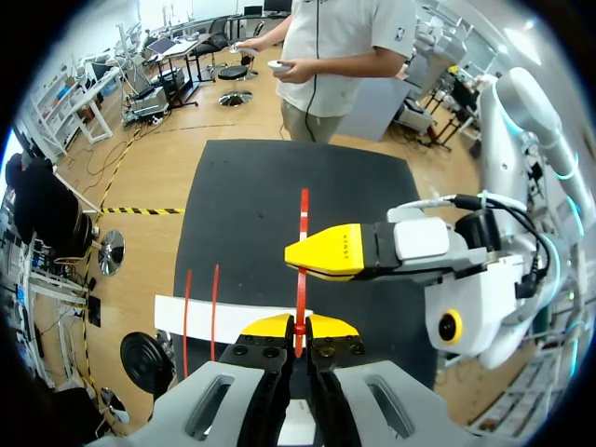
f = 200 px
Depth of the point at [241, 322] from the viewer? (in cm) 27.4 centimeters
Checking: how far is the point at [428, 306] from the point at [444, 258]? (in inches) 3.0 inches
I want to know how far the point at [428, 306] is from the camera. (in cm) 13.6 centimeters
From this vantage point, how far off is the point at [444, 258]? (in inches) 3.4 inches
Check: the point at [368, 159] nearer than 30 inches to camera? Yes
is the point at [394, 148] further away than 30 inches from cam Yes
